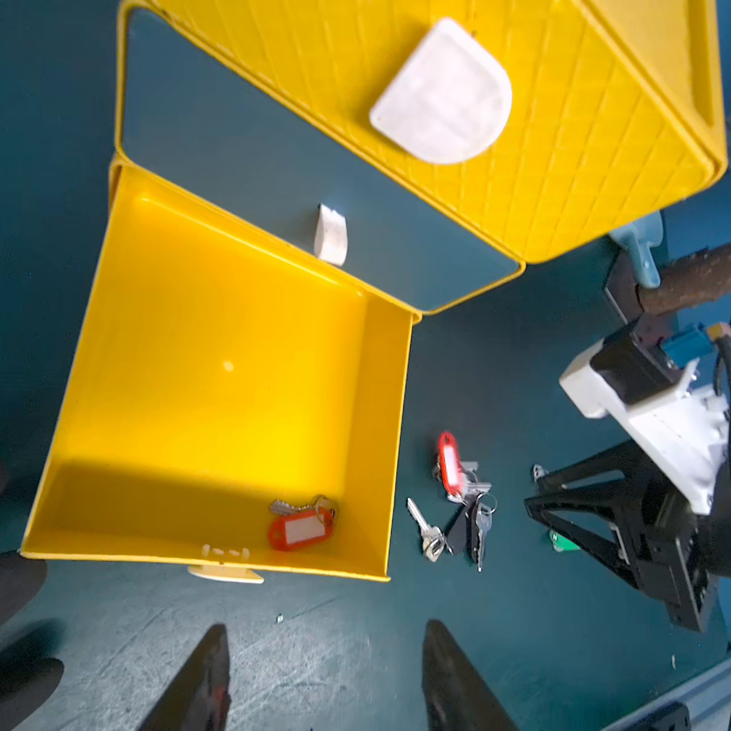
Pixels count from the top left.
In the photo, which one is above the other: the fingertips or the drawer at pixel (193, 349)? the drawer at pixel (193, 349)
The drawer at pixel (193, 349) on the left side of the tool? yes
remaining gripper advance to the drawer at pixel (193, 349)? 180 mm
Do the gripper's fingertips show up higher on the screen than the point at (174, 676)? yes
